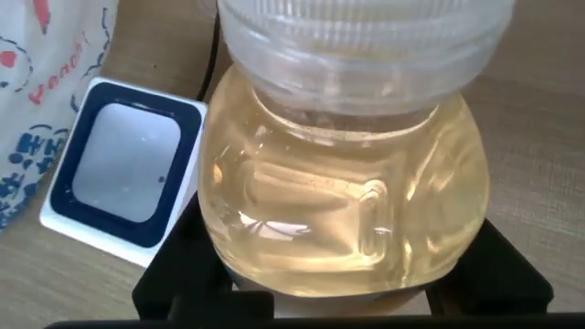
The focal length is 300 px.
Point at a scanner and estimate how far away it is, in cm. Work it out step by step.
Location: (123, 178)
Endpoints: (98, 248), (160, 92)
Apparent size = sqrt((160 - 98)^2 + (248 - 92)^2) = 168 px
Real size: about 10.4 cm
Distance from the camera = focal length * real size / apparent size = 300 * 10.4 / 168 = 18.6 cm
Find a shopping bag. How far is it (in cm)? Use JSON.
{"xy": [37, 74], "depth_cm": 20.7}
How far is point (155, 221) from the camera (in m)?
0.173
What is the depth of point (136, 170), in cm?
18.6
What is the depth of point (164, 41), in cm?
29.8
